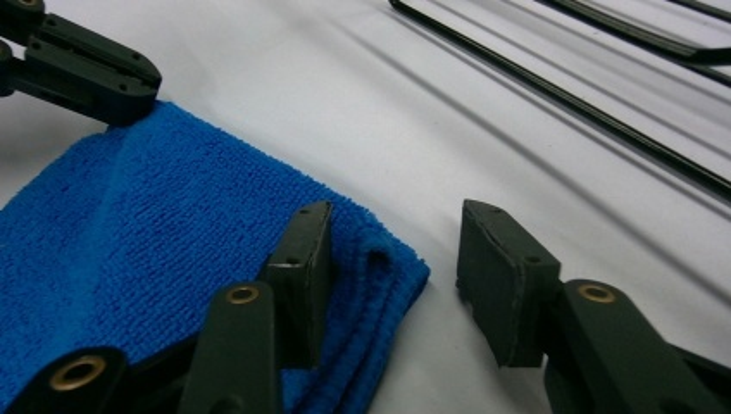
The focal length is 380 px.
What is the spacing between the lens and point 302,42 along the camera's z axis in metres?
0.177

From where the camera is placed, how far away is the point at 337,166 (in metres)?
0.139

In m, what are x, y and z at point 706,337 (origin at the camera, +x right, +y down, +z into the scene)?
(0.084, 0.032, 0.092)

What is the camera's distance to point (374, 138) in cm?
14.1

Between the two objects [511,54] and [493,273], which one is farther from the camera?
[511,54]

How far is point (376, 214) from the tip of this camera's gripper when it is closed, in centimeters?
1.5

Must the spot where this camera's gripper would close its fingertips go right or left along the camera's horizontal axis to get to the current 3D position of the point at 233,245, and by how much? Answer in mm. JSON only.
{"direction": "left", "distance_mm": 44}

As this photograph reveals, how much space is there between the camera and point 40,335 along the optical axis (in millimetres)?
95

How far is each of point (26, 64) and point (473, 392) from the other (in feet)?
0.590

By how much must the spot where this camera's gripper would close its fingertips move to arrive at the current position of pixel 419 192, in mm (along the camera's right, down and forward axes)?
(10, -11, 14)

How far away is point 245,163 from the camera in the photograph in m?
0.121

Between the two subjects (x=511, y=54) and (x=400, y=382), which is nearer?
(x=400, y=382)

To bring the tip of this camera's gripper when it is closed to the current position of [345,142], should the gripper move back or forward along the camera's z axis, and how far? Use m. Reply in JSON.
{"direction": "forward", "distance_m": 0.031}

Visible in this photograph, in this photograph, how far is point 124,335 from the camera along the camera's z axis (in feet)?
0.292

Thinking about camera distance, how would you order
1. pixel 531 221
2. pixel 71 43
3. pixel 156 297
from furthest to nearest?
pixel 71 43 → pixel 531 221 → pixel 156 297

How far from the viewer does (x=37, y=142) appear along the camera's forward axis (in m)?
0.182

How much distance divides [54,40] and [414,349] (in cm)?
16.5

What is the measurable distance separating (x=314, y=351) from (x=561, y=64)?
0.135m

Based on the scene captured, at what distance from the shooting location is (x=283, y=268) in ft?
0.221

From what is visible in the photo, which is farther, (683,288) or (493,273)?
(683,288)

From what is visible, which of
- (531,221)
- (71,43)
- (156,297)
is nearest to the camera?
(156,297)

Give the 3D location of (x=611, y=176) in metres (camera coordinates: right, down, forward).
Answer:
(0.077, -0.009, 0.116)

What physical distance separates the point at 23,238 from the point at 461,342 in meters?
0.135

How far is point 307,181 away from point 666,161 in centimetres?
11.0

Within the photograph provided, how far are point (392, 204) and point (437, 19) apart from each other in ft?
0.309

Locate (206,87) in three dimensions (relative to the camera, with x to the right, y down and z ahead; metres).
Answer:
(-0.075, -0.057, 0.176)

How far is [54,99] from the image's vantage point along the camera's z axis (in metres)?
0.137
